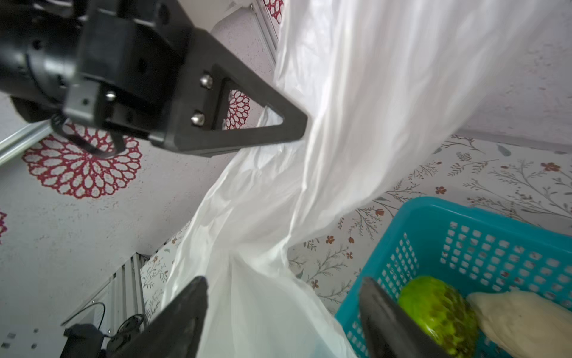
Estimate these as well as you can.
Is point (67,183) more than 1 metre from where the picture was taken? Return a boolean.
False
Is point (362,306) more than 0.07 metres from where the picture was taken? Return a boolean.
True
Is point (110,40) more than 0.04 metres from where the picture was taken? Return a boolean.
True
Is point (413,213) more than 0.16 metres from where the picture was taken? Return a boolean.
True
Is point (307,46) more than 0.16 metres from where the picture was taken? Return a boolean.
False
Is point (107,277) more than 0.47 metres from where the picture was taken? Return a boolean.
True
